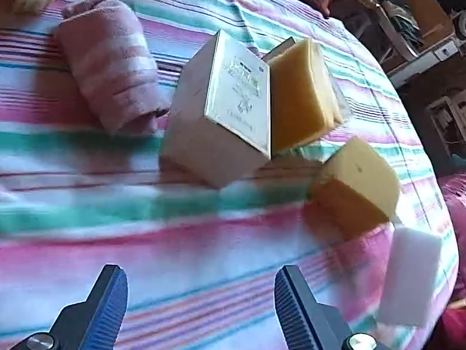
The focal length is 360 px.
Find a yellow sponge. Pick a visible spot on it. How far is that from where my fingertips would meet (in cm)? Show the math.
Where the fingertips would meet: pixel (198, 270), depth ≈ 13.1 cm
Yellow sponge: pixel (305, 95), depth ≈ 26.0 cm
Forward = object depth − fingertip depth = 26.0 − 13.1 = 12.9 cm
Right of the fingertips ≈ 8.1 cm
Down from the fingertips ≈ -9.7 cm
Straight-line distance = √(forward² + right² + down²) = √(12.9² + 8.1² + (-9.7)²) = 18.1 cm
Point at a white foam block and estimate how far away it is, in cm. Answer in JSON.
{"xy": [410, 278], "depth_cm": 28.9}
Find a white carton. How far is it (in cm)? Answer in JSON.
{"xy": [219, 113], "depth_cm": 20.2}
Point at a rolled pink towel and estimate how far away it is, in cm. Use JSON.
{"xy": [112, 62], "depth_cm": 18.5}
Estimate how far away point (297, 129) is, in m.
0.268
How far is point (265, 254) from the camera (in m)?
0.245
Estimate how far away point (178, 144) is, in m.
0.216
